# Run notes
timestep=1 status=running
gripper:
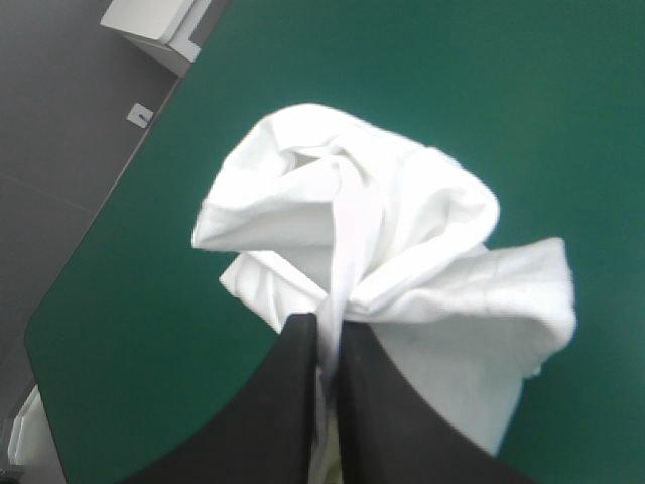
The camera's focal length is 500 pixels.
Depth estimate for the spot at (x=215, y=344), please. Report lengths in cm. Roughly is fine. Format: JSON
{"estimate_cm": 50}
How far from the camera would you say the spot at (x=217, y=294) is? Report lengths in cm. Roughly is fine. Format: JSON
{"estimate_cm": 53}
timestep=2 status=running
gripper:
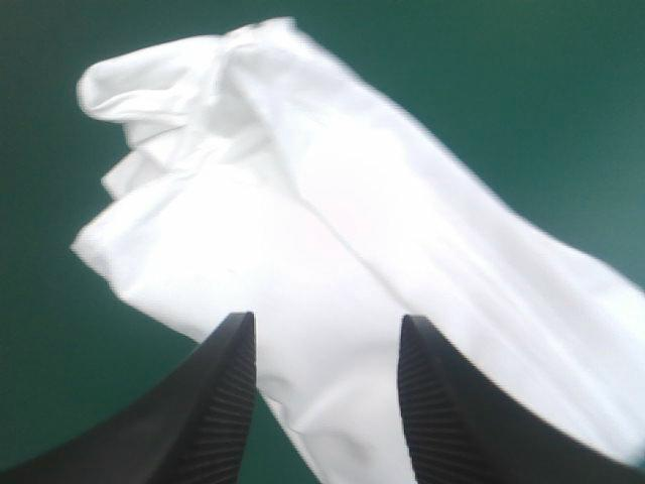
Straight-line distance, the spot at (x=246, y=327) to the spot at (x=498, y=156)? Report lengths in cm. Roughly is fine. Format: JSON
{"estimate_cm": 15}
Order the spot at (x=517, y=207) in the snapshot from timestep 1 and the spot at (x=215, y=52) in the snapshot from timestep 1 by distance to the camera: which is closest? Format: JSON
{"estimate": "spot at (x=517, y=207) in the snapshot from timestep 1"}
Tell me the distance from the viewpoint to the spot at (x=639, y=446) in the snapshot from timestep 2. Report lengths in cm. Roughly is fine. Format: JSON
{"estimate_cm": 18}
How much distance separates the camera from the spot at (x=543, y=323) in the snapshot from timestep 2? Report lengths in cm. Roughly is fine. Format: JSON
{"estimate_cm": 20}
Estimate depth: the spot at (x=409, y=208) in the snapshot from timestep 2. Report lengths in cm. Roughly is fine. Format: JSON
{"estimate_cm": 24}
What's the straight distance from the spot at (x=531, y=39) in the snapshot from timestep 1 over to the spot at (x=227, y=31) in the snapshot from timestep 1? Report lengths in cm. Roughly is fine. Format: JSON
{"estimate_cm": 48}
